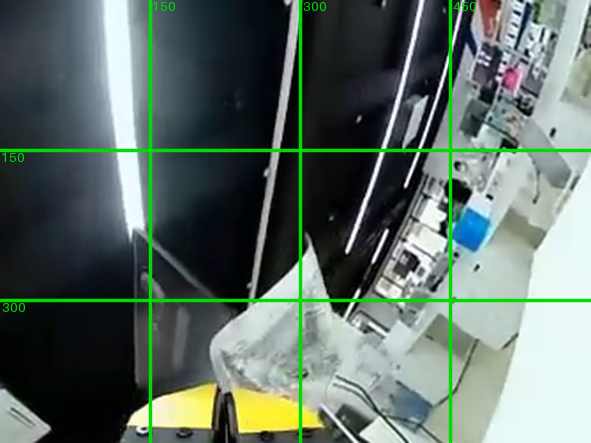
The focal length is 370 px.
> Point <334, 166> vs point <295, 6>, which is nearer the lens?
Point <295, 6>
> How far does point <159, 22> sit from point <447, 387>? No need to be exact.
3.8 m
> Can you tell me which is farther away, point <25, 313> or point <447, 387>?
Point <447, 387>
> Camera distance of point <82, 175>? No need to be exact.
1.9 m
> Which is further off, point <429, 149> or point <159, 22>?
Point <429, 149>
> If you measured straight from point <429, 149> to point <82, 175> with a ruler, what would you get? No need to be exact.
5.4 m
